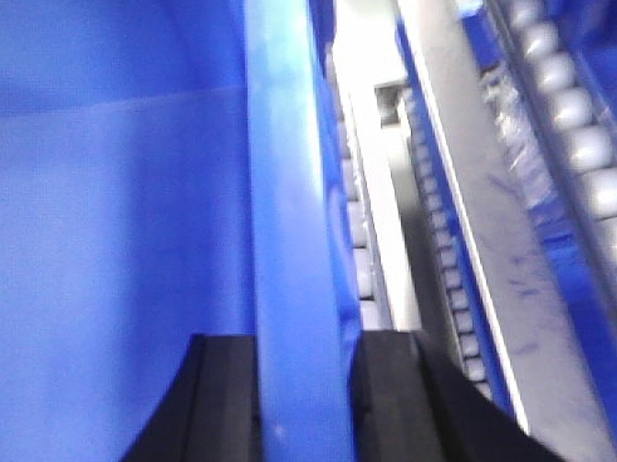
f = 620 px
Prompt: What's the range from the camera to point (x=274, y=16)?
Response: ~140 millimetres.

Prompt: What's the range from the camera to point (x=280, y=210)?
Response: ~114 millimetres.

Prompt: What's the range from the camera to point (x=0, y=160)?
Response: ~320 millimetres.

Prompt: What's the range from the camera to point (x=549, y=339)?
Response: ~320 millimetres.

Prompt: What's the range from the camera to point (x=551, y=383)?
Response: ~308 millimetres.

